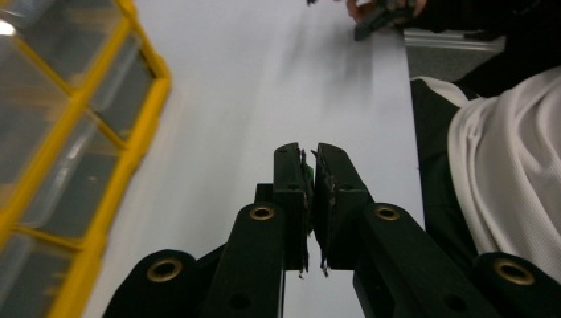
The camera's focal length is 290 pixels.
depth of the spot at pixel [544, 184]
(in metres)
0.307 m.
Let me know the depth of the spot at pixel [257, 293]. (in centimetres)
5.0 cm.
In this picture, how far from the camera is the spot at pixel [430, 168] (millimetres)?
385 mm.
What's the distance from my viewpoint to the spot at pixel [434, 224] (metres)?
0.351 m.
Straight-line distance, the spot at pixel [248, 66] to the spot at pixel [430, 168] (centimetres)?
30.2 cm.
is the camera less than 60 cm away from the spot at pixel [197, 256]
Yes.
